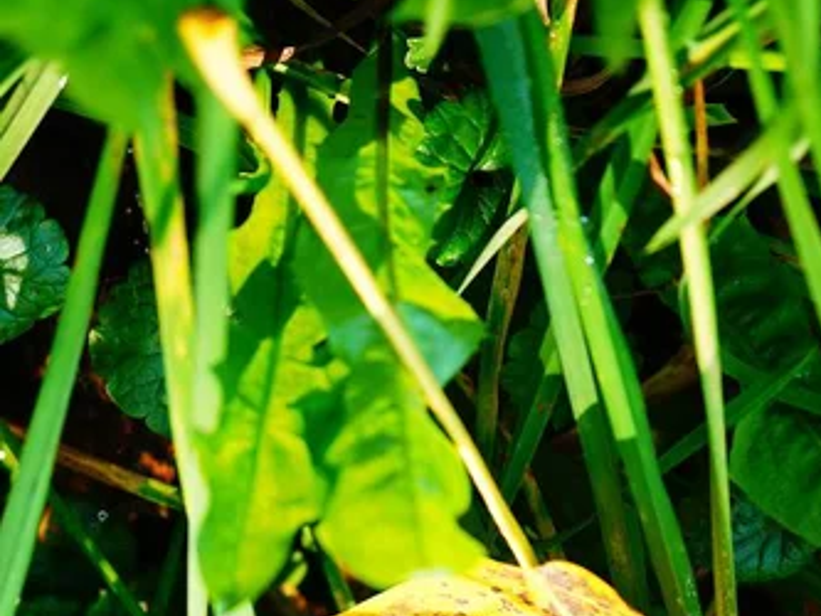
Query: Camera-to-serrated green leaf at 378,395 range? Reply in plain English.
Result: Maybe 205 millimeters.
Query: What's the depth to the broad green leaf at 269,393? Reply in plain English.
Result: Somewhere near 216 millimeters.
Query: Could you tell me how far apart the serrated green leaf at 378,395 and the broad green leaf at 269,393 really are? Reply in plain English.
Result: The distance is about 16 millimeters.
